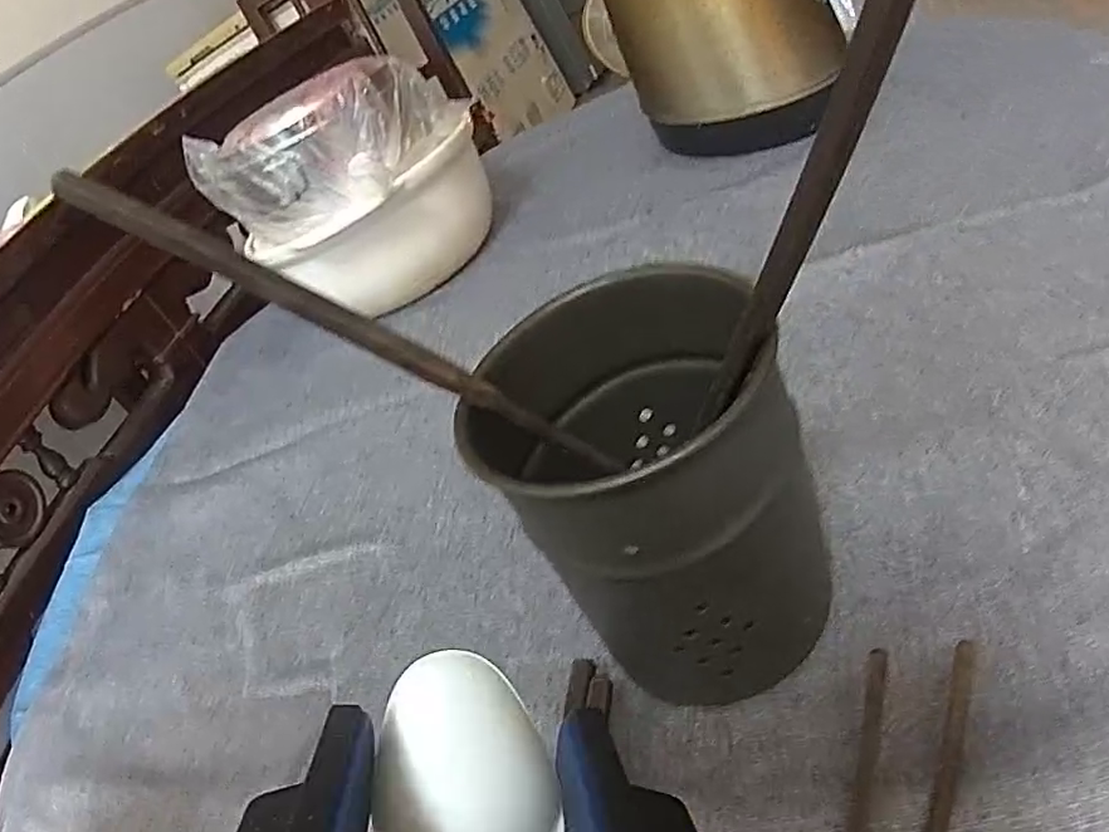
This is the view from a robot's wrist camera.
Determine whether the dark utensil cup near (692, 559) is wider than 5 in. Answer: Nope
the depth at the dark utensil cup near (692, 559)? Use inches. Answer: Roughly 6.6 in
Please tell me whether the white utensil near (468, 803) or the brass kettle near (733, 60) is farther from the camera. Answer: The brass kettle
